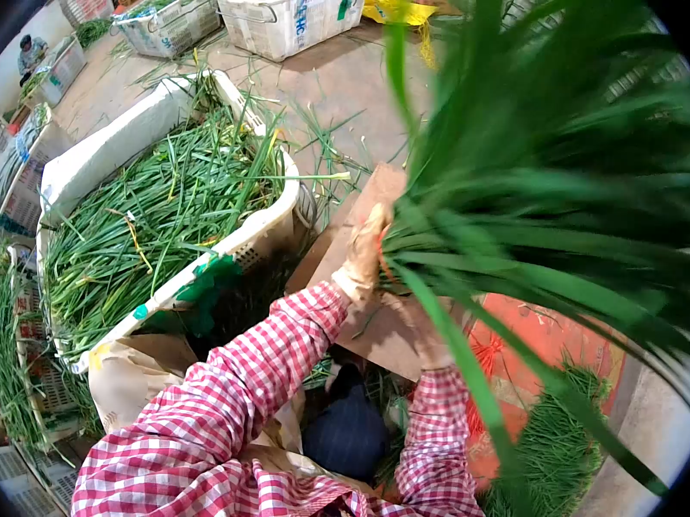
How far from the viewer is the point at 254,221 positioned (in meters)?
0.390

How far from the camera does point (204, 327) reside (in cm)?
55.5

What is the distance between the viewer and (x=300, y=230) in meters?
0.736

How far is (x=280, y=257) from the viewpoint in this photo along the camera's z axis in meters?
0.686

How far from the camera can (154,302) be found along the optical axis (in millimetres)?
345

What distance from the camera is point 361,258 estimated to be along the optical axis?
0.329m

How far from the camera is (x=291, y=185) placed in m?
0.405
